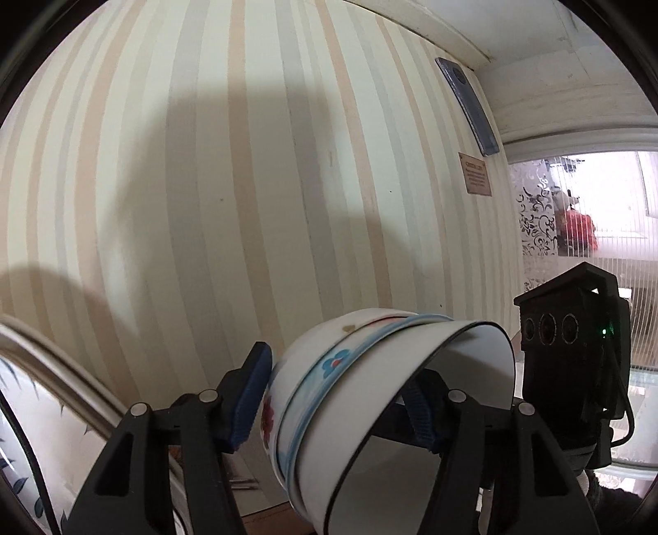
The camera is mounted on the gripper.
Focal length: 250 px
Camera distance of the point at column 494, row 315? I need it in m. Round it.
0.28

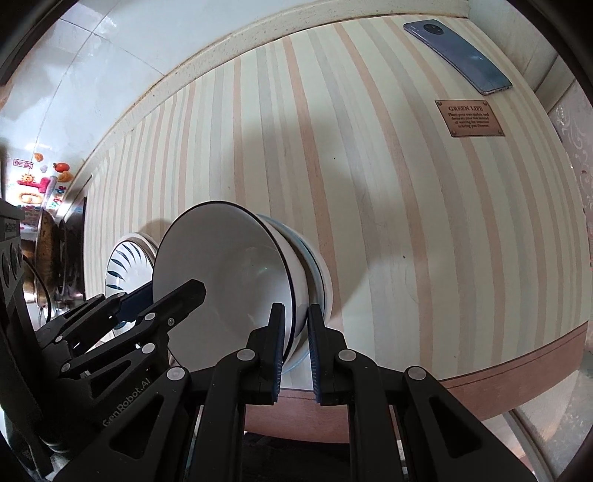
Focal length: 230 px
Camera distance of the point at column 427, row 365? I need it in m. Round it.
0.17

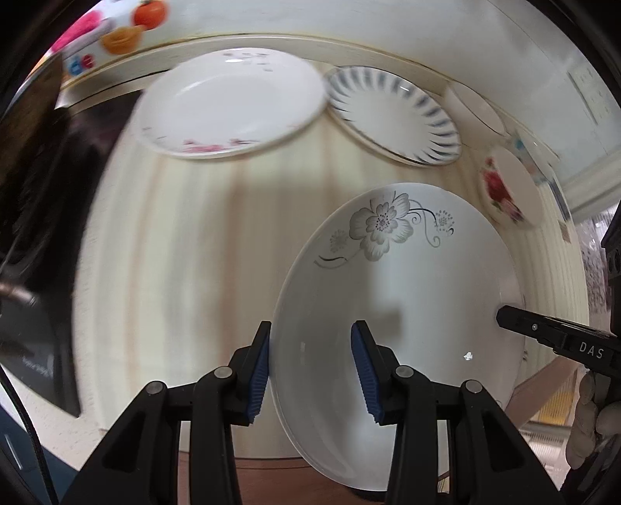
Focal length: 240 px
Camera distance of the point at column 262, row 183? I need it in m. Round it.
0.19

